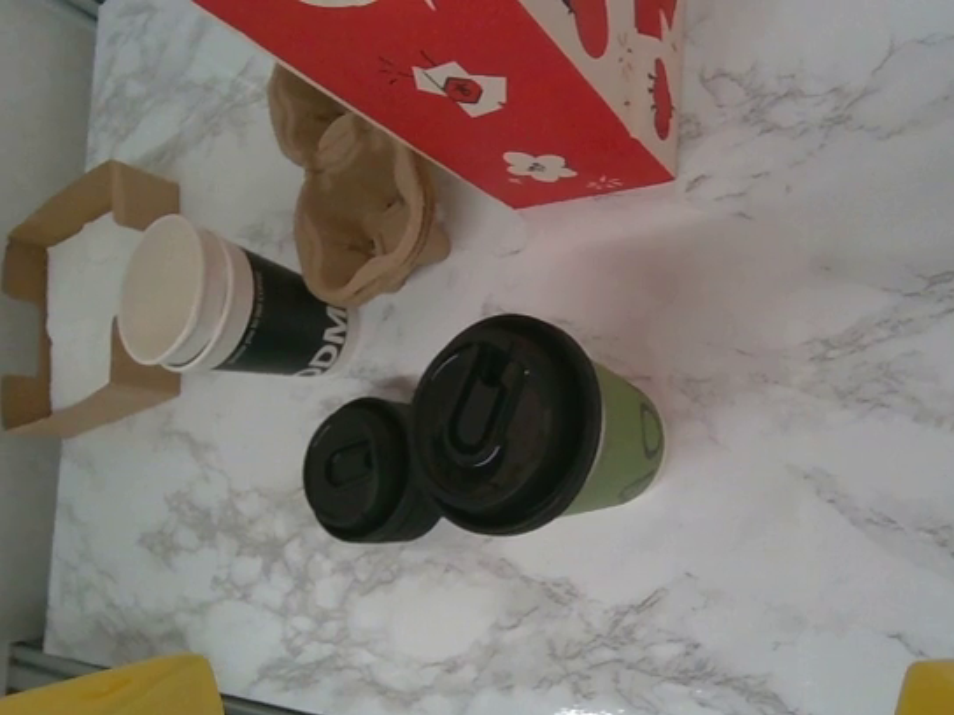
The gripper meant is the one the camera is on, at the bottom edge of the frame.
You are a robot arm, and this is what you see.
Do you know how far the fingertips are from the lidless cup at pixel <221, 312> (millimeters)? Roughly is fine. -> 362 millimeters
